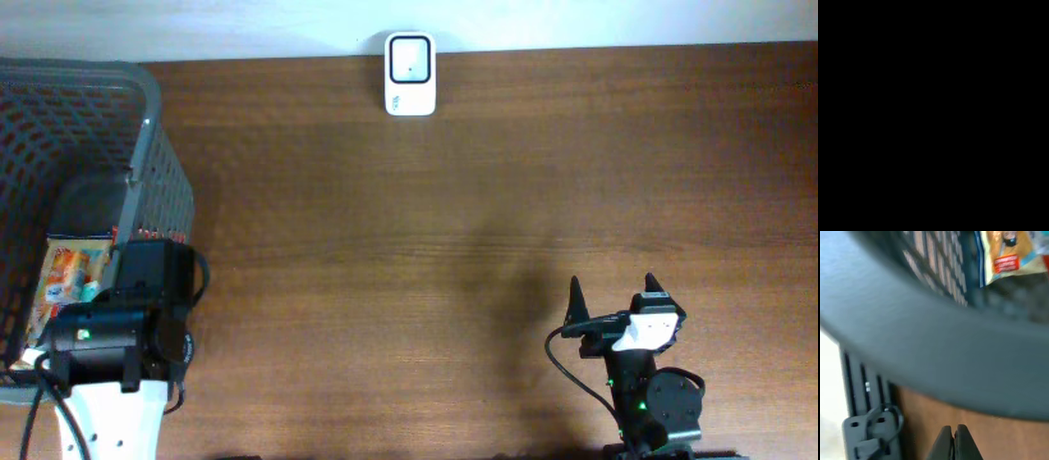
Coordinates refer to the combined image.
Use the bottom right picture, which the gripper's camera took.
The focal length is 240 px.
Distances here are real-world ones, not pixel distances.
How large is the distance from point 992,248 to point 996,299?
0.196ft

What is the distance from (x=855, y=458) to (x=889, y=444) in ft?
0.156

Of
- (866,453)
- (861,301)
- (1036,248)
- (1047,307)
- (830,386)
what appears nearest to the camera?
(861,301)

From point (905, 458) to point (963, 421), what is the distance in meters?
0.086

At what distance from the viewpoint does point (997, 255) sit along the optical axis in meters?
0.282

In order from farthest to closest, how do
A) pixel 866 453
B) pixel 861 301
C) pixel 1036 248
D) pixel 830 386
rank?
pixel 830 386 → pixel 866 453 → pixel 1036 248 → pixel 861 301

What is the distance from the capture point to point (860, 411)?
314 mm

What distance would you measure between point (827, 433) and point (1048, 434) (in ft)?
1.045

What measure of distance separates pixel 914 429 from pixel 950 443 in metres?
0.260

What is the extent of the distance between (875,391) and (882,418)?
37 mm

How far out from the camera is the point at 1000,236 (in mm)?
280

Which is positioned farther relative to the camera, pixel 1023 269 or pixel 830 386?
pixel 830 386

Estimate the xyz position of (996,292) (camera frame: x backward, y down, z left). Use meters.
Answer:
(-0.291, -0.065, -0.076)

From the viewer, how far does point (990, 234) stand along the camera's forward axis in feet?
0.946

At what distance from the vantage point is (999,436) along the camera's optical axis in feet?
0.983

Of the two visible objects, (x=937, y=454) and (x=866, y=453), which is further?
(x=866, y=453)

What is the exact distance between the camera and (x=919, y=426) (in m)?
0.323

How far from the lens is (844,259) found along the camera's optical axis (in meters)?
0.055

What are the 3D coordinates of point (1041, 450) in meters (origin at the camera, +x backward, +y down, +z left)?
(-0.287, 0.132, -0.134)

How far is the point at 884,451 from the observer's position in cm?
30.1

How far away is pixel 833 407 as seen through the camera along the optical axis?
379 millimetres

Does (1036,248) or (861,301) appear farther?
(1036,248)

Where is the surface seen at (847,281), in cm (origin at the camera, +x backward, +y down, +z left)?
(-5.4, -1.4, 1.9)
